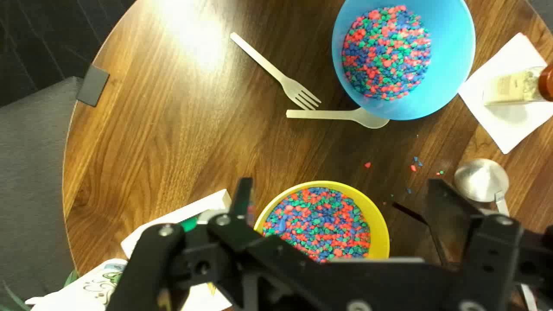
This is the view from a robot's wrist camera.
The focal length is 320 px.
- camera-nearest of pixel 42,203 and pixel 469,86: pixel 469,86
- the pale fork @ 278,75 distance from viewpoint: 43.0 cm
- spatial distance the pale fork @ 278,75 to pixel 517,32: 34.4 cm
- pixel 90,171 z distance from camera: 43.4 cm
